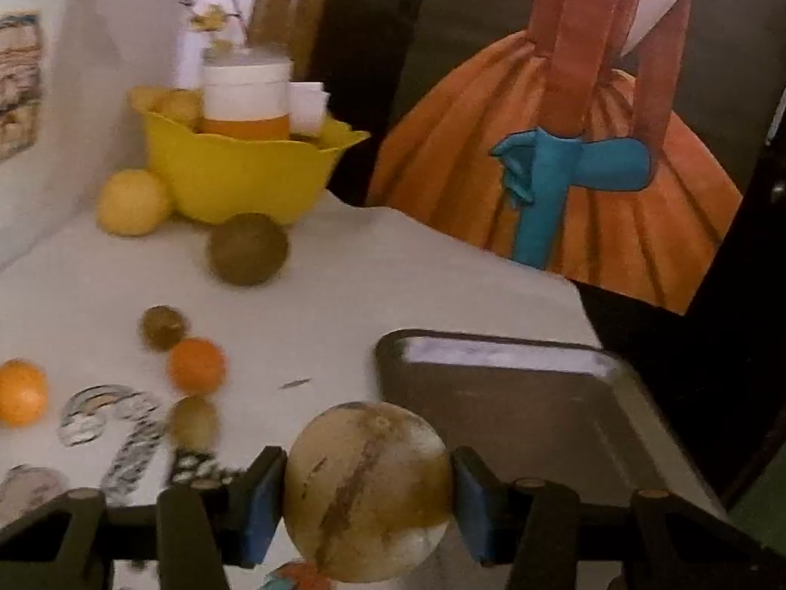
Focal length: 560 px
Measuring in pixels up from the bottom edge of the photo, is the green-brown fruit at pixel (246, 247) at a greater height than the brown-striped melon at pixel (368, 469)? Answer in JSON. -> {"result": "yes"}
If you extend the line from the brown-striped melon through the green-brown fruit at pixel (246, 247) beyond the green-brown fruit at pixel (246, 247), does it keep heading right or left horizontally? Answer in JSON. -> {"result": "left"}
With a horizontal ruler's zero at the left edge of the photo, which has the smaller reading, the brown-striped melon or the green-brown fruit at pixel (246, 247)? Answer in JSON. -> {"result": "the green-brown fruit"}
